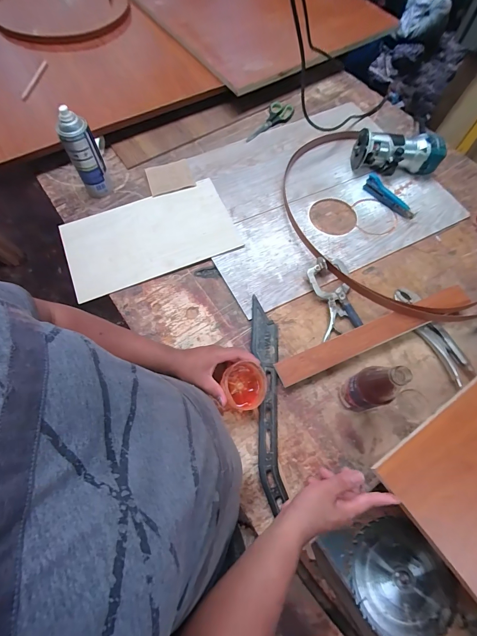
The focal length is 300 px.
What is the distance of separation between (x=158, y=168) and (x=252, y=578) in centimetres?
83.5

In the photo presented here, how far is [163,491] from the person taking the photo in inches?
9.61

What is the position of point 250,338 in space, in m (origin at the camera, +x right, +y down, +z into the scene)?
(0.022, 0.043, 0.605)

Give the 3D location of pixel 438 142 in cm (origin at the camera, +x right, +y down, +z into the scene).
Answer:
(45.4, -39.8, 73.0)

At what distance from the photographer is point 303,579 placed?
1.082 meters

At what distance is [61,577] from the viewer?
15.4cm

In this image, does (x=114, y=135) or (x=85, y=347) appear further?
(x=114, y=135)

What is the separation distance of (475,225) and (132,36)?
100.7cm

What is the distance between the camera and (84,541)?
0.564ft

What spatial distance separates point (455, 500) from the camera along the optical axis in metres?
0.439

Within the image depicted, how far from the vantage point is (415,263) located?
0.696 meters

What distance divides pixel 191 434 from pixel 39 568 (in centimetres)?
17.7

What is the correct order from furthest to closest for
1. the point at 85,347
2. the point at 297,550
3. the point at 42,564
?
the point at 297,550 > the point at 85,347 > the point at 42,564

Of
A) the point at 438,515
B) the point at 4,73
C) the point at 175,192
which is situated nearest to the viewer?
the point at 438,515

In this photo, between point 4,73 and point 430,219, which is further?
point 4,73

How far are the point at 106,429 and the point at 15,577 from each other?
0.103 m

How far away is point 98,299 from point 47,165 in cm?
41.7

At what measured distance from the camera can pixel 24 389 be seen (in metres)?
0.195

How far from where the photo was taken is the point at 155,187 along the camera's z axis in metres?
0.735

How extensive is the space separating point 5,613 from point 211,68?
1062 mm

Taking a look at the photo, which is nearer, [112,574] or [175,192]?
[112,574]

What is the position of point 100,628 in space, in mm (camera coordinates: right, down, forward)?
(-74, 166, 151)

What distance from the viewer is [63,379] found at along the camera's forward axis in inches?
8.67
